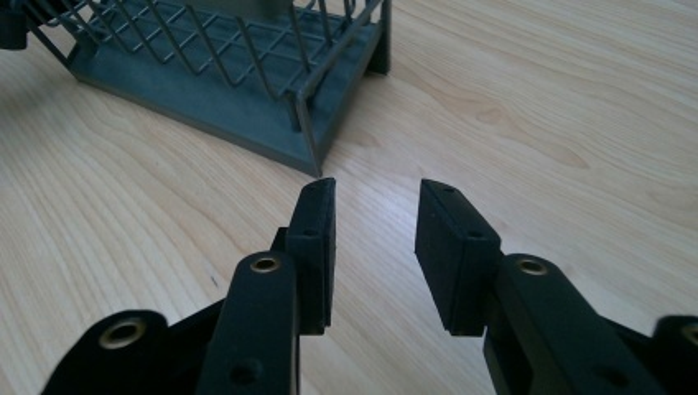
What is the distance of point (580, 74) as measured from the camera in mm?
222

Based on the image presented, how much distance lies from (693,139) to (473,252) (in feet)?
0.666

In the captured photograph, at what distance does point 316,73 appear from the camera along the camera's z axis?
0.565 feet

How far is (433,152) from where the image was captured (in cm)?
20.5

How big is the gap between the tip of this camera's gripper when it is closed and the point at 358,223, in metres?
0.077

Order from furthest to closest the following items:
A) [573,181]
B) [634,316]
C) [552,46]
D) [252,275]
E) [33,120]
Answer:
1. [33,120]
2. [552,46]
3. [573,181]
4. [634,316]
5. [252,275]

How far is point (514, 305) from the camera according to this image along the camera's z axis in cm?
6.2

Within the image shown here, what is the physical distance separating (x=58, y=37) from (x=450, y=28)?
33.3cm

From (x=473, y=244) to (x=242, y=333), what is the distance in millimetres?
46

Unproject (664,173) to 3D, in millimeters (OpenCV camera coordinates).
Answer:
(161, -12, 181)

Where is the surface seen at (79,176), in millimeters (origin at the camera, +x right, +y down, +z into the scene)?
(-172, -13, 227)

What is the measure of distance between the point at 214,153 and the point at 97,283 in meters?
0.095

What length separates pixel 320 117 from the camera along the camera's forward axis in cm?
19.5

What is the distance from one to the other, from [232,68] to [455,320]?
0.205 m

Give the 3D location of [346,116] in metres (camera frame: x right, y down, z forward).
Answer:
(-0.001, -0.051, 0.227)

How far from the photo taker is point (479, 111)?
0.710 feet

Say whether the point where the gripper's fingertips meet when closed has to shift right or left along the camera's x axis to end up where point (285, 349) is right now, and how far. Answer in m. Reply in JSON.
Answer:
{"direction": "left", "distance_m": 0.018}

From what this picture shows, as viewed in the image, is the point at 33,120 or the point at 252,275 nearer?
the point at 252,275

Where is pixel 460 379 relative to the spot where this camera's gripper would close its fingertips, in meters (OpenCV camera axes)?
(0.037, 0.068, 0.034)

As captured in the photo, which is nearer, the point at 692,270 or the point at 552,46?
the point at 692,270

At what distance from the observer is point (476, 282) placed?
0.073 metres

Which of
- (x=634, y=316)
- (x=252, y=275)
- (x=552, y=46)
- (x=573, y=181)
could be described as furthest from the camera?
(x=552, y=46)

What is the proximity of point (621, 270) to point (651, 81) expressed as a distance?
131 mm

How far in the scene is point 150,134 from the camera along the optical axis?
0.238 metres

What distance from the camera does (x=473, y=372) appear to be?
146 mm

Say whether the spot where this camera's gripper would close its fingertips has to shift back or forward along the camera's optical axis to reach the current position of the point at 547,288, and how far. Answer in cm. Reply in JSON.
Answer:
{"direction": "back", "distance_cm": 4.9}

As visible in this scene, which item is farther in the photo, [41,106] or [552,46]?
[41,106]
